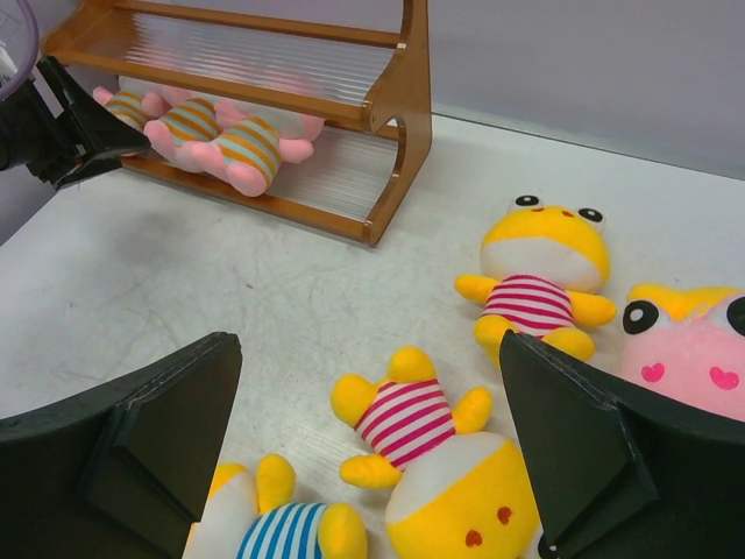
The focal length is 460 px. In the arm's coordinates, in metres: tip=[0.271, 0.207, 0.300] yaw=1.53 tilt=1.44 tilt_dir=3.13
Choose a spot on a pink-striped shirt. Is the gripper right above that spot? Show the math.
Pink-striped shirt: at (408, 419)
Where the gripper would land: (417, 469)
Gap right in the image: about -0.006 m
Gap up in the image: about 0.038 m
Image right, in the arm's axes = (cos(yaw), sin(yaw)) = (cos(1.53), sin(1.53)) = (0.041, 0.999)
Image up, in the arm's axes = (-sin(yaw), cos(yaw)) = (-0.999, 0.041)
Move = gap right * image right + gap up * image up = -0.006 * (0.041, 0.999) + 0.038 * (-0.999, 0.041) = (-0.038, -0.004) m
New position = tip + move = (0.271, 0.207) + (-0.038, -0.004) = (0.233, 0.203) m
Length of the move = sqrt((-0.038)^2 + (-0.004)^2) = 0.038 m
Lined up (within 0.02 m)? 0.038 >= 0.02, so no
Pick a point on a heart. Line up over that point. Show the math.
Heart: at (728, 381)
Where the gripper would land: (417, 469)
Gap right in the image: about 0.199 m
Gap up in the image: about 0.034 m
Image right, in the arm's axes = (cos(yaw), sin(yaw)) = (cos(1.53), sin(1.53)) = (0.041, 0.999)
Image up, in the arm's axes = (-sin(yaw), cos(yaw)) = (-0.999, 0.041)
Move = gap right * image right + gap up * image up = 0.199 * (0.041, 0.999) + 0.034 * (-0.999, 0.041) = (-0.026, 0.200) m
New position = tip + move = (0.271, 0.207) + (-0.026, 0.200) = (0.245, 0.407) m
Length of the move = sqrt((-0.026)^2 + 0.200^2) = 0.202 m
Lined up already (within 0.02 m)? 0.202 >= 0.02, so no
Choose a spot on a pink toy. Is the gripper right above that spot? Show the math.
Pink toy: at (683, 349)
Where the gripper would land: (417, 469)
Gap right in the image: about 0.184 m
Gap up in the image: about 0.058 m
Image right, in the arm's axes = (cos(yaw), sin(yaw)) = (cos(1.53), sin(1.53)) = (0.041, 0.999)
Image up, in the arm's axes = (-sin(yaw), cos(yaw)) = (-0.999, 0.041)
Move = gap right * image right + gap up * image up = 0.184 * (0.041, 0.999) + 0.058 * (-0.999, 0.041) = (-0.050, 0.186) m
New position = tip + move = (0.271, 0.207) + (-0.050, 0.186) = (0.221, 0.393) m
Length of the move = sqrt((-0.050)^2 + 0.186^2) = 0.193 m
Lined up (within 0.02 m)? 0.193 >= 0.02, so no
